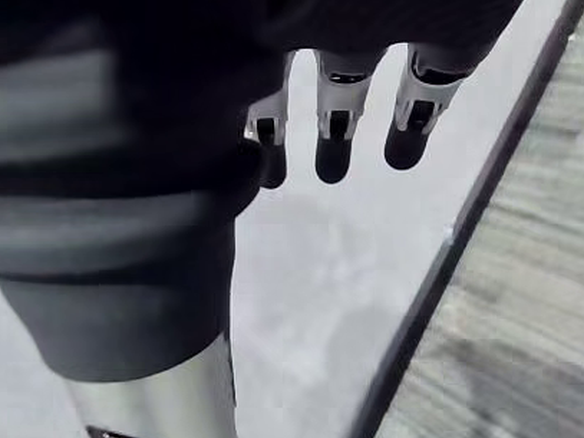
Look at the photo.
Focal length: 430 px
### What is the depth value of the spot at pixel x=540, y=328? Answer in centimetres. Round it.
about 50 centimetres

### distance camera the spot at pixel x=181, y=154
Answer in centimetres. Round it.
about 5 centimetres

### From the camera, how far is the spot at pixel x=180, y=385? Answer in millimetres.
about 63 millimetres

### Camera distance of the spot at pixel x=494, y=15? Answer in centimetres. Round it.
about 8 centimetres

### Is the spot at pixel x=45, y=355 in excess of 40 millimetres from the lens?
yes

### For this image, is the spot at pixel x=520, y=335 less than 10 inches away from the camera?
no

